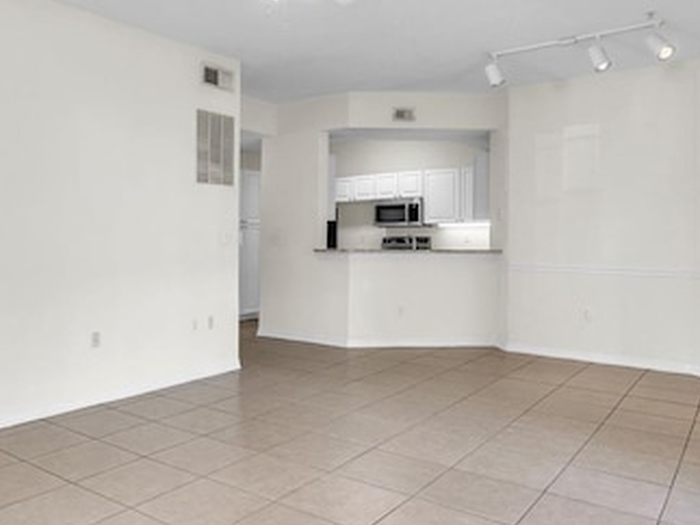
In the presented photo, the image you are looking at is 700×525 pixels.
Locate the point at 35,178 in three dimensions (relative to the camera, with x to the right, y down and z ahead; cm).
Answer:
(-203, -54, 363)

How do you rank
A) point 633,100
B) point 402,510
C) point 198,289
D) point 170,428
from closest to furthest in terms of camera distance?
point 402,510, point 170,428, point 198,289, point 633,100

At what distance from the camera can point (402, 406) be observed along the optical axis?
4416 mm

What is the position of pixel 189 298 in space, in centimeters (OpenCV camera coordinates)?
(-134, 29, 486)

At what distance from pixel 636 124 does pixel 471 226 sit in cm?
261

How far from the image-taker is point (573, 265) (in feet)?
20.8

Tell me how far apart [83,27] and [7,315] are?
2.00 m

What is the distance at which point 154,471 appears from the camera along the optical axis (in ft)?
9.96

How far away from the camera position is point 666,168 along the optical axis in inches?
231

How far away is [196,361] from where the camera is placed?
496 centimetres

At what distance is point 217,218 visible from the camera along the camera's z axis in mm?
5079

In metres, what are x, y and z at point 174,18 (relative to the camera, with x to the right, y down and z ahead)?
(-1.24, -1.72, 4.06)

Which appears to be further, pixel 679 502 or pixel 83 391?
pixel 83 391

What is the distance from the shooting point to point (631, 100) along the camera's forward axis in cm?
597

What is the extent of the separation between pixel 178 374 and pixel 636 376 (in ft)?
12.8

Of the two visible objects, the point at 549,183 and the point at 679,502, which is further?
the point at 549,183

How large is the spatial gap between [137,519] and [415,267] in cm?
467

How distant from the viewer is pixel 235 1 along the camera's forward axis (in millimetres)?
3828

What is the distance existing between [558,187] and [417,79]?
1.76 metres

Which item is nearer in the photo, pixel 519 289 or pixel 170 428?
pixel 170 428

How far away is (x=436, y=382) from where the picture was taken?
16.9 ft

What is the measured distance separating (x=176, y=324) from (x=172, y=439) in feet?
4.58

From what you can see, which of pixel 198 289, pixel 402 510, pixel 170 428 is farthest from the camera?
pixel 198 289
